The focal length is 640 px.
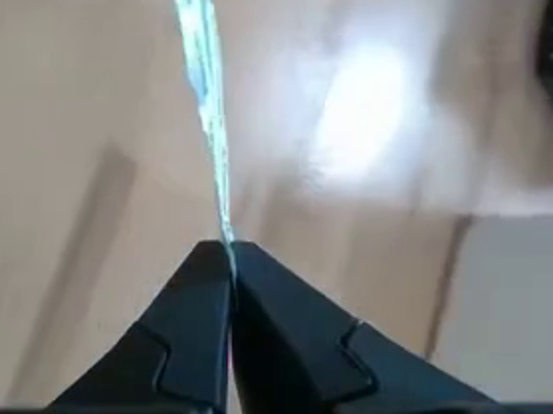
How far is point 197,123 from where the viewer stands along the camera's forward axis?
151 mm

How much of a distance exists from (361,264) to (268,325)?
0.443 ft

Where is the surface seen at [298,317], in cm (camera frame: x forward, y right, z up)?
(7.9, 0.2, -1.3)

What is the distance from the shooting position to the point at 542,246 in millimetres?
241

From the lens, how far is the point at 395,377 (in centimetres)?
6.6

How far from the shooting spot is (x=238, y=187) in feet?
0.54

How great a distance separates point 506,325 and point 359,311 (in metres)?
0.06

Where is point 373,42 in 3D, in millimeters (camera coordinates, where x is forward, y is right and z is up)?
(208, 30, 52)

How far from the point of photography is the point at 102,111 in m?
0.13

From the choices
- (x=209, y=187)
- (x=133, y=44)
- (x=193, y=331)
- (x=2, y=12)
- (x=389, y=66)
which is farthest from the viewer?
(x=389, y=66)

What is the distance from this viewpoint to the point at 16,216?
0.12 metres

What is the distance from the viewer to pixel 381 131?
21.5cm

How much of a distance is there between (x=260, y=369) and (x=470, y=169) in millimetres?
202

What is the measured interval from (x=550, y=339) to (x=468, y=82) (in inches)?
3.91

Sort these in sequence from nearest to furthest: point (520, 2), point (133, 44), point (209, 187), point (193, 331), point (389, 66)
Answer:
point (193, 331) → point (133, 44) → point (209, 187) → point (389, 66) → point (520, 2)

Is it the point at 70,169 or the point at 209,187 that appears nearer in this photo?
the point at 70,169

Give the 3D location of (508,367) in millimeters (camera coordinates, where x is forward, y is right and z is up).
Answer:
(230, 75, -52)

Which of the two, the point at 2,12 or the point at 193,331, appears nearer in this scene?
the point at 193,331

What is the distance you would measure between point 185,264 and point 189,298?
1.4 cm

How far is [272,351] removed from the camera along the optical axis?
0.257 ft

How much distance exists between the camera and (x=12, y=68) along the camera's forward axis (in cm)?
11.3

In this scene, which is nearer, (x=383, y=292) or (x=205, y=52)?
(x=205, y=52)

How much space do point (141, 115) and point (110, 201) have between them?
2.0 cm
